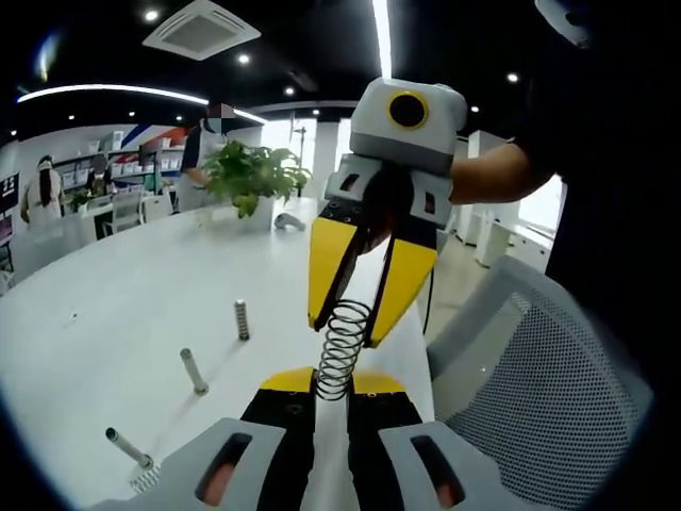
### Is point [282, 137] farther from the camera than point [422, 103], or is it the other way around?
Point [282, 137].

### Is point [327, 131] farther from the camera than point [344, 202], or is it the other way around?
Point [327, 131].

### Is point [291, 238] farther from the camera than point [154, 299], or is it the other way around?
Point [291, 238].

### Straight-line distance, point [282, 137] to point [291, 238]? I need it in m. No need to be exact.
5.26 metres.

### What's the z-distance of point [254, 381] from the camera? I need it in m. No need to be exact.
0.21 metres.

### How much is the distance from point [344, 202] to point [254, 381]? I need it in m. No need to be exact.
0.21 metres.

